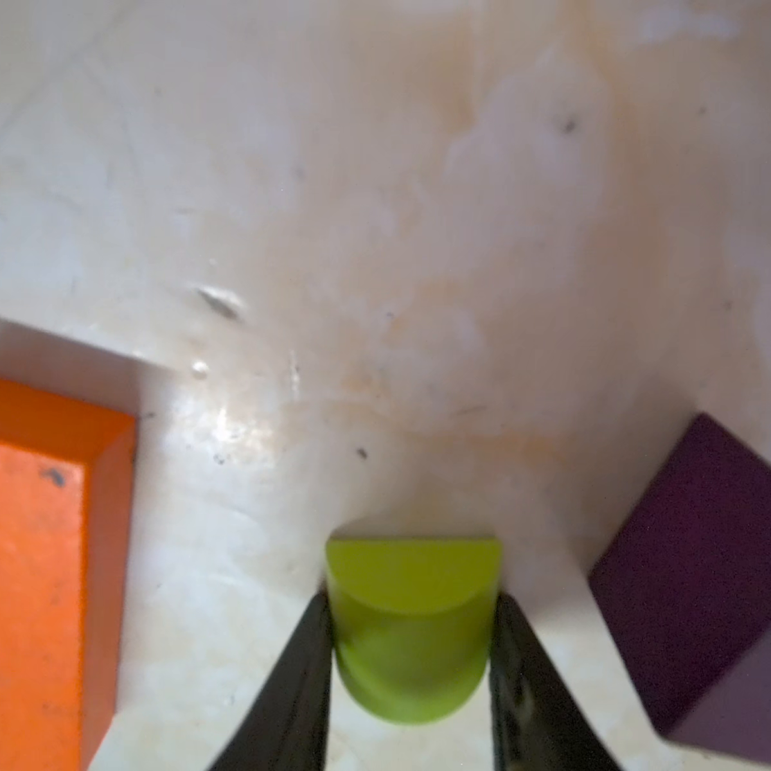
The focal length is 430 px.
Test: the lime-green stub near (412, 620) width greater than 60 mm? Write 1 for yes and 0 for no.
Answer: 0
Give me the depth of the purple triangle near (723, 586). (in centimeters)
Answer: 6.7 cm
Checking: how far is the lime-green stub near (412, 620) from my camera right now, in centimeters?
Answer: 8.0 cm
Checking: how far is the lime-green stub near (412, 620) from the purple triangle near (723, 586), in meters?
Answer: 0.051 m
